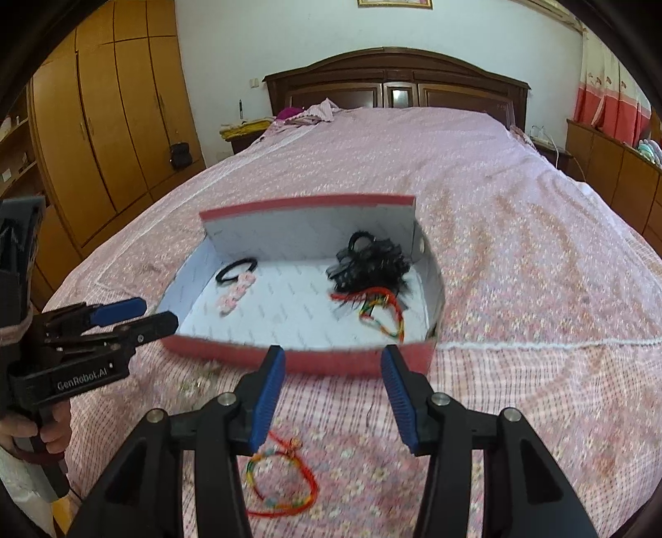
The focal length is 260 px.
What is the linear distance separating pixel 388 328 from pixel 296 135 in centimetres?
123.8

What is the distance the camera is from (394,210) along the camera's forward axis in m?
0.26

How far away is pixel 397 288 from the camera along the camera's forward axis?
25.5 cm

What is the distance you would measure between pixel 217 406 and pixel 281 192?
1.689 ft

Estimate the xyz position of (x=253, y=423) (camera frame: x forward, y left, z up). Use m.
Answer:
(0.068, 0.024, -0.042)

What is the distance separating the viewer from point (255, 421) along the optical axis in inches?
2.71

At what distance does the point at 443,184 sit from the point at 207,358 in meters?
0.50

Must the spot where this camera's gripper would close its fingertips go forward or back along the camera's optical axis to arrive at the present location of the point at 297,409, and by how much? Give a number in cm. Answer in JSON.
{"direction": "forward", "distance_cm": 5.1}

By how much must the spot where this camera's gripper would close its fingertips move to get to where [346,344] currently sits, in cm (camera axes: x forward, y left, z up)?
(9.3, -1.2, -1.5)

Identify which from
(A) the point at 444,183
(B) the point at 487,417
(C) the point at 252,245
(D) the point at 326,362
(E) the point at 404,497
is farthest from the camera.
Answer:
(A) the point at 444,183

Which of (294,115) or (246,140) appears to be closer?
(294,115)

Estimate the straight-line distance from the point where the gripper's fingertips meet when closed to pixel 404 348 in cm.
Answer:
5.8

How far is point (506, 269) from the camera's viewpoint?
25.9 cm

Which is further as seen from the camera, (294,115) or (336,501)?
(294,115)

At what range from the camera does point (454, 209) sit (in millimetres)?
363

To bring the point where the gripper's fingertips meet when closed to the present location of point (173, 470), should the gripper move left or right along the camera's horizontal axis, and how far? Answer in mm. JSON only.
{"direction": "left", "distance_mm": 47}

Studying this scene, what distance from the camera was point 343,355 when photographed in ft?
0.56

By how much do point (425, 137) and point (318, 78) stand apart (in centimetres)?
124.1

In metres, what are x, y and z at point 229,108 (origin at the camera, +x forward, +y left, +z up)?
(1.749, 0.931, 1.619)

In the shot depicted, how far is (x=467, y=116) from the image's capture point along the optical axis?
3.734ft

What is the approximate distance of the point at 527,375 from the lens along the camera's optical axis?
0.533 feet

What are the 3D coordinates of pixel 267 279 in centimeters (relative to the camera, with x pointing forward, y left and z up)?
(30.6, 7.9, 0.9)

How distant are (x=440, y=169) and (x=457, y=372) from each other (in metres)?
0.52

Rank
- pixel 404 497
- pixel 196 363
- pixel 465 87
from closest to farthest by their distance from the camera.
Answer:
pixel 404 497
pixel 196 363
pixel 465 87

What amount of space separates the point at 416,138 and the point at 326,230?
2.690 feet

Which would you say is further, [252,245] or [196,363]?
[252,245]

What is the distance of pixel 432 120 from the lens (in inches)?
43.89
